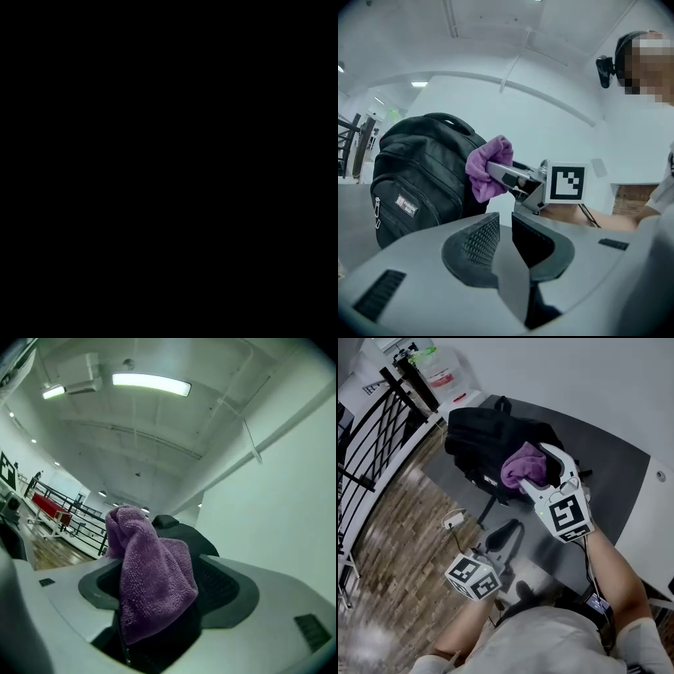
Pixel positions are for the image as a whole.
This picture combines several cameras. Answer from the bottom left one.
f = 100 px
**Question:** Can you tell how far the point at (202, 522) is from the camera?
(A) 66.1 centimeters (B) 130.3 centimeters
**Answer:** B

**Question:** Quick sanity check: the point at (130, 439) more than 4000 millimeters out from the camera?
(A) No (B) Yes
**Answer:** A

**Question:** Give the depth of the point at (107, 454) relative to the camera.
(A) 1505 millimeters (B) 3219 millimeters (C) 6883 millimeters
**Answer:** B

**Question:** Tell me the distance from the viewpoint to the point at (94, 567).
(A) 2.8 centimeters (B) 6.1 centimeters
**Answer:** B

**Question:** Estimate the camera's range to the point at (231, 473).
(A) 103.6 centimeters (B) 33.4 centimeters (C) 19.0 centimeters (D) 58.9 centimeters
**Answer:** A

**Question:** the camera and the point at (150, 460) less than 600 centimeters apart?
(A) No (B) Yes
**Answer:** B

